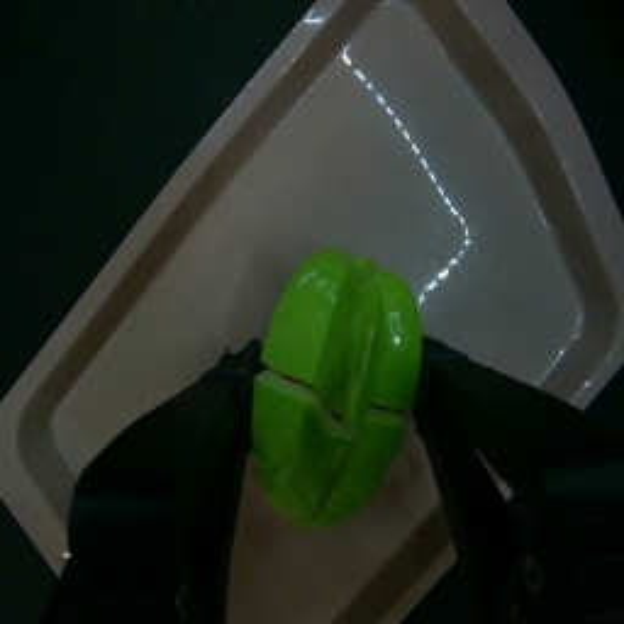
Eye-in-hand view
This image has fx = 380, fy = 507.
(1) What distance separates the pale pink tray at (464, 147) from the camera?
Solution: About 15.2 cm
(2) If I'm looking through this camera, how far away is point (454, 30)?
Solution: About 14.6 cm
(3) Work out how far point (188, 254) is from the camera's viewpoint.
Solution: About 14.9 cm
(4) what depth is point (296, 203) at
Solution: About 15.0 cm
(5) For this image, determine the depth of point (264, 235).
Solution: About 15.0 cm
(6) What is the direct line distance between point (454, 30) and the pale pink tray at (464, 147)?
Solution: About 3.3 cm
